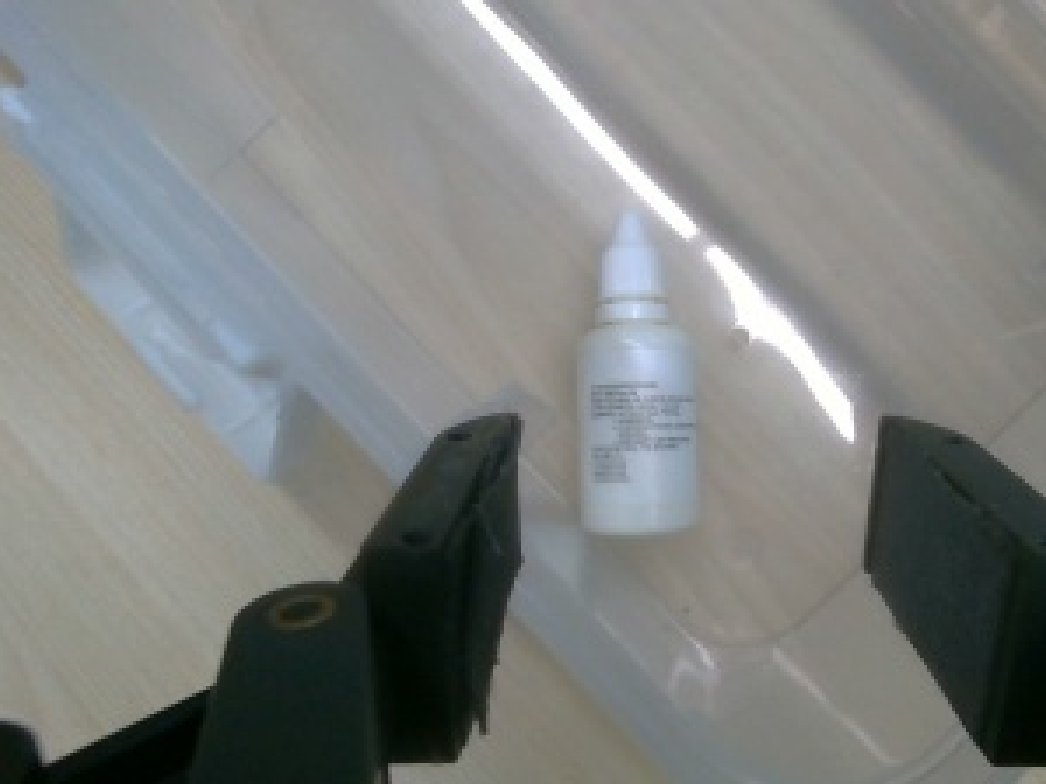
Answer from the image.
Any idea how wide the white bottle is? A rough figure will do.
Answer:
around 3 cm
How far does the white bottle extend at its longest? A rough figure will do.
Answer:
around 8 cm
How far is the box seen at (984, 250) from the white bottle seen at (638, 411)? A rough figure will do.
Answer:
around 12 cm
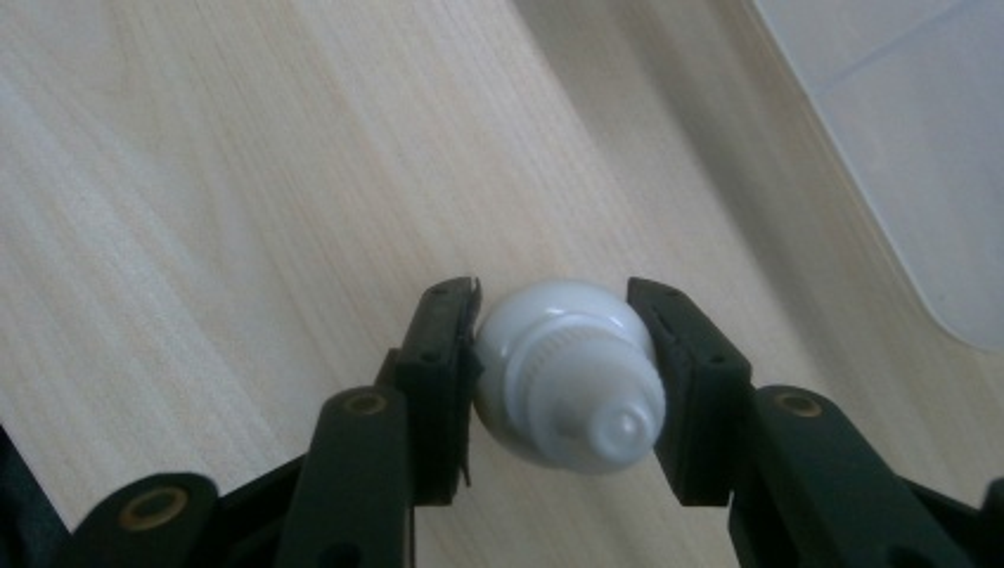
Any idea how wide the small bottle is? A rough figure will do.
Answer:
around 3 cm
